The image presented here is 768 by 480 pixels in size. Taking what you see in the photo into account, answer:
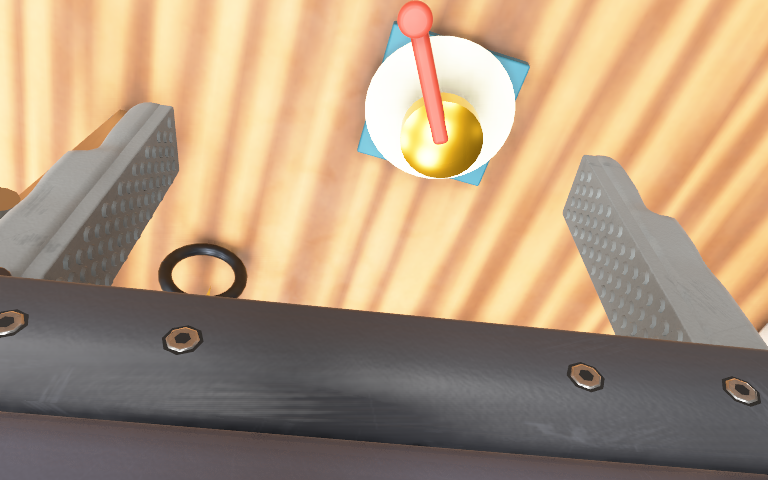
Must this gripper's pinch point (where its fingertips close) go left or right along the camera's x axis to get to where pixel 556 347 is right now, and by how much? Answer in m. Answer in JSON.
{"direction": "right", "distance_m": 0.024}

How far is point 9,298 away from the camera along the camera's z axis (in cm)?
7.3

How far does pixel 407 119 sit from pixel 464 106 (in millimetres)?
41

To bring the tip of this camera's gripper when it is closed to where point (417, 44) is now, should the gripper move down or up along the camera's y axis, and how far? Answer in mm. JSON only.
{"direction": "up", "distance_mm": 104}

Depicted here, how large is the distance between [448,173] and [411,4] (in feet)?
0.415

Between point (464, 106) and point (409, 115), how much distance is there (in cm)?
3.9

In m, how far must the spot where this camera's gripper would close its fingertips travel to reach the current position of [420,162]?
0.267

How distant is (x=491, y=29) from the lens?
0.443m

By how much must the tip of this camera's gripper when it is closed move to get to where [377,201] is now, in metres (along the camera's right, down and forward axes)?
(-0.004, -0.013, 0.369)

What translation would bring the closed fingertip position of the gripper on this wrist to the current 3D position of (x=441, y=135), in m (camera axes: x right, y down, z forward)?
(0.042, -0.052, 0.247)

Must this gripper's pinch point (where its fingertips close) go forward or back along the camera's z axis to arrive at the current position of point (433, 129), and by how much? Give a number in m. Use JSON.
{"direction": "forward", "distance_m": 0.245}

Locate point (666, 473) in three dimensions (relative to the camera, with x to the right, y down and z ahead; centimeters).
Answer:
(3.1, 2.6, 6.4)

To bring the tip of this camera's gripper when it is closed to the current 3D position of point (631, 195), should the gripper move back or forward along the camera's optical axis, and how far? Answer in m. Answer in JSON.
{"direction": "back", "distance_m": 0.020}

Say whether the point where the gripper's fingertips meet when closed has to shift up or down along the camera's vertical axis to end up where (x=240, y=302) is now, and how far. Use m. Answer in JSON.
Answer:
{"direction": "down", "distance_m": 0.030}

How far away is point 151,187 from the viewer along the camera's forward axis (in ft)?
0.464

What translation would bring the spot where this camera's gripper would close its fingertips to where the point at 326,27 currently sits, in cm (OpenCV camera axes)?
(-4.3, -14.2, 28.6)

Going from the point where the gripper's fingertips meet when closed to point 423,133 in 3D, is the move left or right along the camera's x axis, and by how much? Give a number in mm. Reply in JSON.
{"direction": "right", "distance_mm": 29}

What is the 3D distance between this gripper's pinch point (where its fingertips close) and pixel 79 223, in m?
0.080

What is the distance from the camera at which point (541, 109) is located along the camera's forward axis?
0.475 metres

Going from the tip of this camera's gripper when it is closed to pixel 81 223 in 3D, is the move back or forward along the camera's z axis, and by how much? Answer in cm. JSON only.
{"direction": "back", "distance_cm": 5.5}
